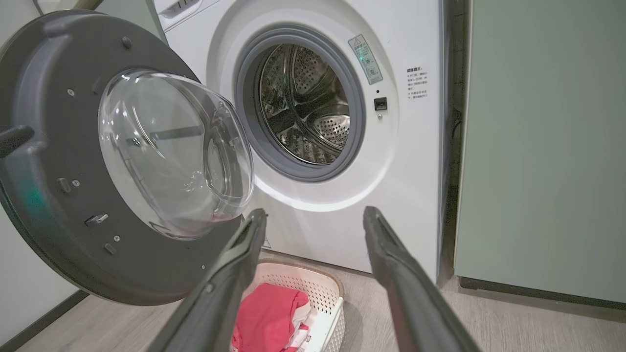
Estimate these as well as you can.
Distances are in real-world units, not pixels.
the spot at (497, 134) to the spot at (380, 305) dist:
0.478 m
viewer distance to the spot at (458, 134):
0.451 m
3D distance between the spot at (484, 295) and the spot at (148, 14):
1.061 m
the spot at (484, 295) observed depth:
0.572 m
z offset the spot at (380, 305) from the spot at (497, 134):
0.238 m
estimated 3D distance, the spot at (458, 134) to the spot at (350, 328):
0.501 m
the spot at (350, 328) camera depth:
0.574 m
